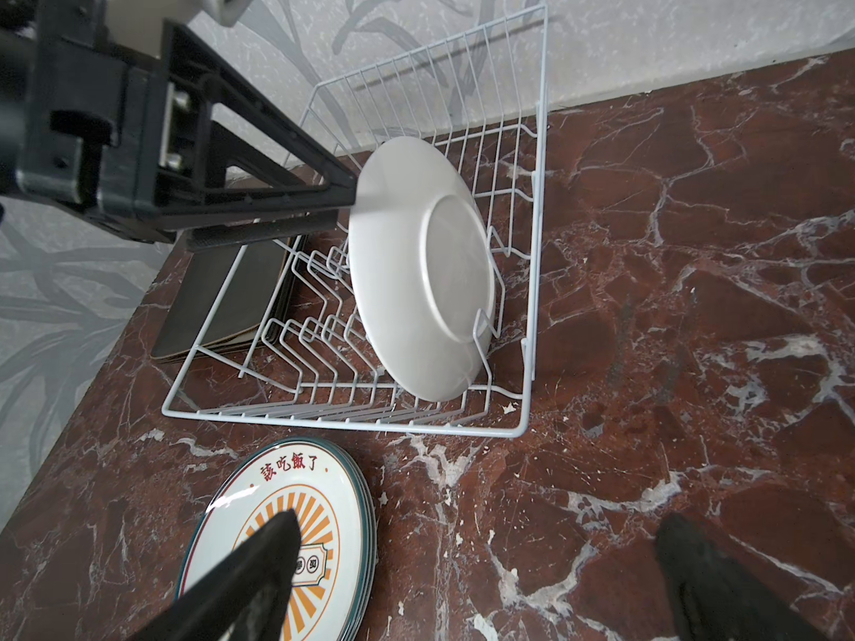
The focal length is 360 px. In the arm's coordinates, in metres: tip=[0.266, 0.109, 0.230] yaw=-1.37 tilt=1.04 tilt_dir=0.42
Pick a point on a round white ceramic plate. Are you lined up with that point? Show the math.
Round white ceramic plate: pixel (416, 277)
Spot straight below the gripper: (570, 542)
Offset right in the image ≈ -0.066 m
Offset up in the image ≈ 0.149 m
Image right, in the arm's axes = (cos(yaw), sin(yaw)) = (cos(-1.37), sin(-1.37)) = (0.199, -0.980)
Image up, in the arm's axes = (-sin(yaw), cos(yaw)) = (0.980, 0.199)
Move = offset right × image right + offset up × image up = -0.066 × (0.199, -0.980) + 0.149 × (0.980, 0.199) = (0.133, 0.094) m
New position = tip + move = (0.266, 0.109) + (0.133, 0.094) = (0.399, 0.203) m
Length of the move = √(0.133² + 0.094²) = 0.163 m
Lined up (within 0.02 m)? 0.163 ≥ 0.02, so no
